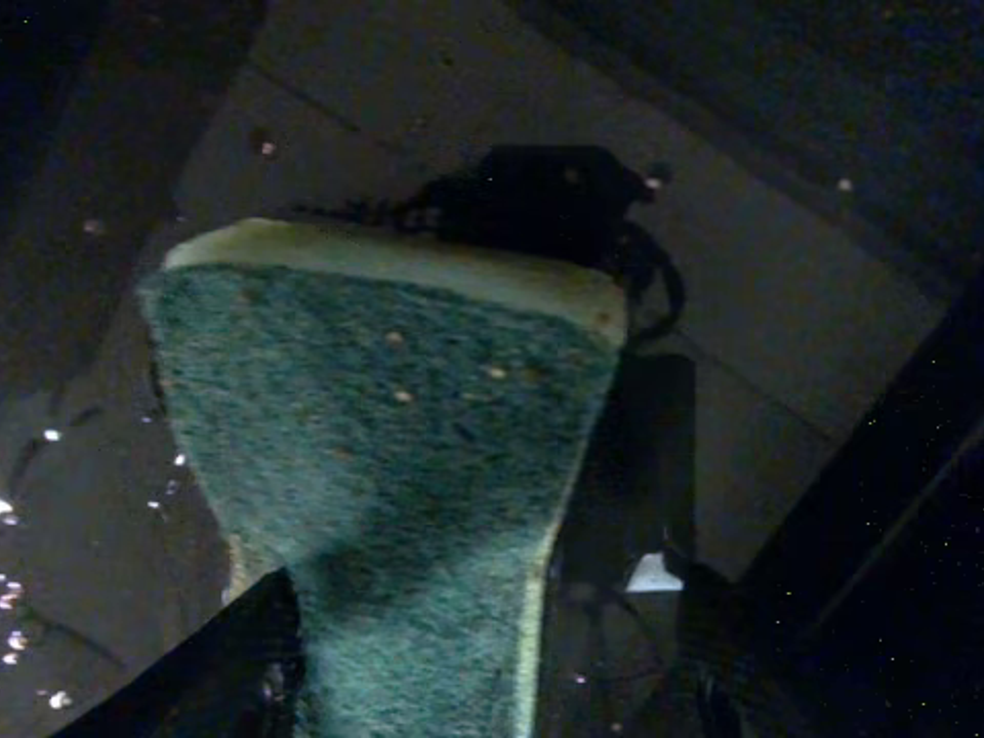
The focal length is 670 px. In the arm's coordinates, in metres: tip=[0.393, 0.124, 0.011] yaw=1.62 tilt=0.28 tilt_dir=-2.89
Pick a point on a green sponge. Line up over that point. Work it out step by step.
Green sponge: pixel (390, 365)
Going straight down, the gripper lands at: (486, 605)
Gap right in the image ~ -0.011 m
Gap up in the image ~ 0.037 m
Image right, in the arm's axes = (cos(yaw), sin(yaw)) = (cos(1.62), sin(1.62)) = (-0.049, 0.999)
Image up, in the arm's axes = (-sin(yaw), cos(yaw)) = (-0.999, -0.049)
Move = gap right * image right + gap up * image up = -0.011 * (-0.049, 0.999) + 0.037 * (-0.999, -0.049) = (-0.036, -0.013) m
Target = tip + move = (0.393, 0.124) + (-0.036, -0.013) = (0.357, 0.111) m
Distance to move = sqrt((-0.036)**2 + (-0.013)**2) = 0.038 m
Lined up to begin with (within 0.02 m)? 0.038 >= 0.02, so no
